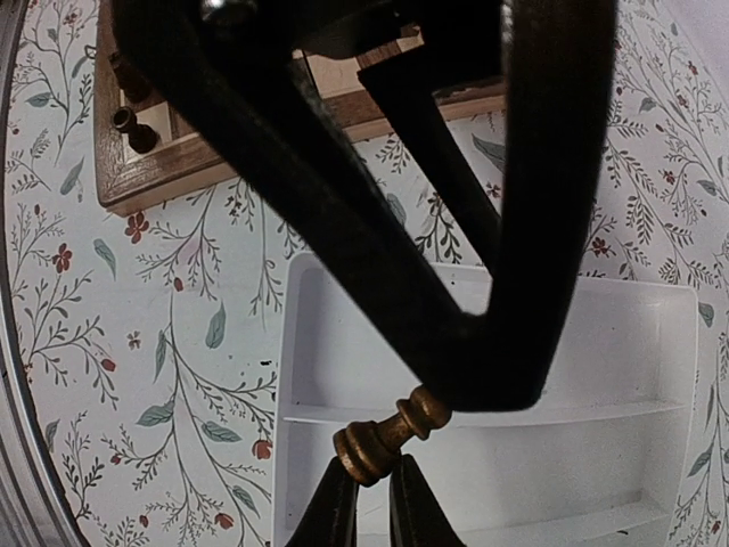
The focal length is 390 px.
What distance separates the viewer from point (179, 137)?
0.645ft

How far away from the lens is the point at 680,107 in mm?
266

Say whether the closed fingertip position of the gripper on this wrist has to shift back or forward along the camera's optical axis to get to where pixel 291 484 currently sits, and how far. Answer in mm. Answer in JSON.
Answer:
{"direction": "forward", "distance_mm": 102}

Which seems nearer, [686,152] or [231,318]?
[231,318]

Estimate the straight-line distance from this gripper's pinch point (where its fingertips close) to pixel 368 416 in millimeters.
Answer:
108

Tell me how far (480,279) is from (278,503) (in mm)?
167

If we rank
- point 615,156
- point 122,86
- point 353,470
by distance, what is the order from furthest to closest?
1. point 615,156
2. point 122,86
3. point 353,470

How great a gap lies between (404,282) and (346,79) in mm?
194

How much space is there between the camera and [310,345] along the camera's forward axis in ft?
0.68

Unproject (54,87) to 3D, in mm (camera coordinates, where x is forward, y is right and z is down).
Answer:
(222, -256, -150)

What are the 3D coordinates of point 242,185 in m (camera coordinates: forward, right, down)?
(0.221, -0.074, -0.051)

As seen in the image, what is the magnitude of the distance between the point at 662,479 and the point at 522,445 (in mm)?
124

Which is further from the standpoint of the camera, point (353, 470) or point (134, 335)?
point (134, 335)

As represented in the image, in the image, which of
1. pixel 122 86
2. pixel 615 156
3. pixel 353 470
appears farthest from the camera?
pixel 615 156

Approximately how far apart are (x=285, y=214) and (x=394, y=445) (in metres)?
0.06

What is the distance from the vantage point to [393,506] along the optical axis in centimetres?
6.7

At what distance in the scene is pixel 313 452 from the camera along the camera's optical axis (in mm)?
199

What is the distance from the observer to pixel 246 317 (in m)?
0.21

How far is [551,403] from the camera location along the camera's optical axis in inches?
8.37

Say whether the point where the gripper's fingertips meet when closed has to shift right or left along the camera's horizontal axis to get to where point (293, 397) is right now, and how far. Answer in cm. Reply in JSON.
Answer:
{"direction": "left", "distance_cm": 4.1}

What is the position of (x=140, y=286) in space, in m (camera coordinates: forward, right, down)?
(0.207, -0.136, 0.009)

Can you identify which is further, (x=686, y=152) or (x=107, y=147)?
(x=686, y=152)

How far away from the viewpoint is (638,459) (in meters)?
0.21

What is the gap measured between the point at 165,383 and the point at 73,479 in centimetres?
10.9

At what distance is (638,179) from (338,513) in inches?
12.07

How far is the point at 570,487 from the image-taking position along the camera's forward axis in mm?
205

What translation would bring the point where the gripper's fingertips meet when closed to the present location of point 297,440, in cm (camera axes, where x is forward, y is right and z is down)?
(10.6, -3.9, 4.2)
